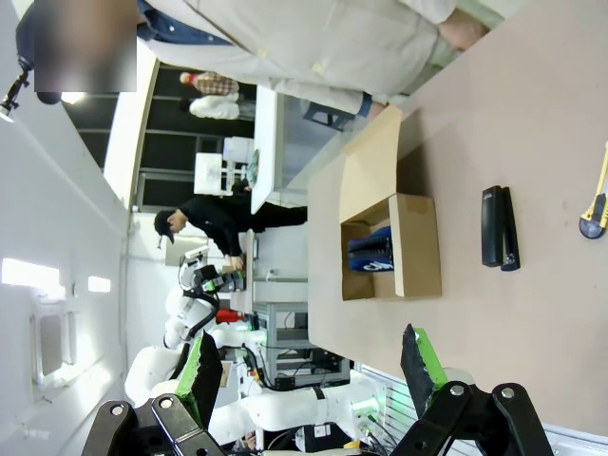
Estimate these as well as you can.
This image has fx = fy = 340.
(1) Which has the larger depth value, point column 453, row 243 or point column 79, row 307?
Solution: Point column 79, row 307
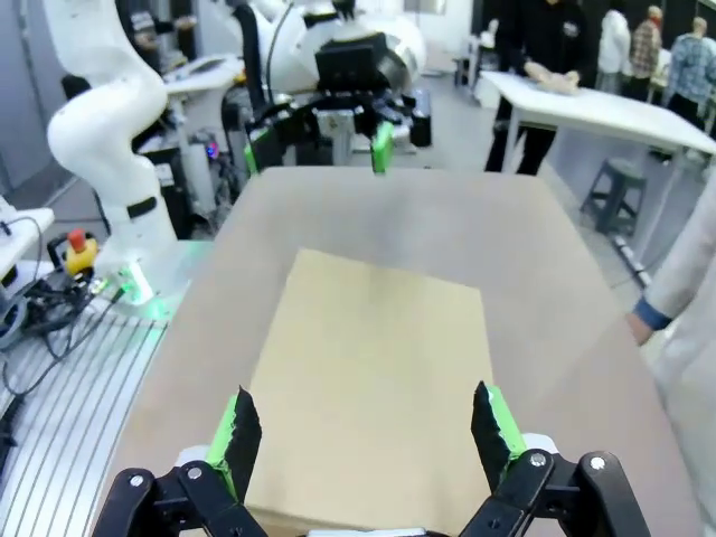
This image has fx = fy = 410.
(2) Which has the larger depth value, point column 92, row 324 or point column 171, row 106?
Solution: Point column 171, row 106
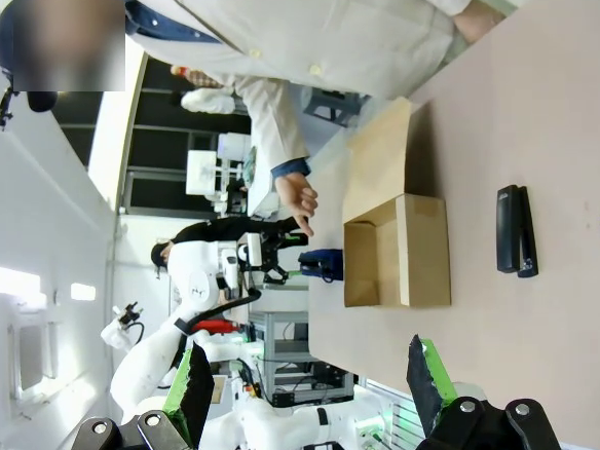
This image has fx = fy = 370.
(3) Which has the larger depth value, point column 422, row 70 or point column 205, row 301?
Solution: Point column 205, row 301
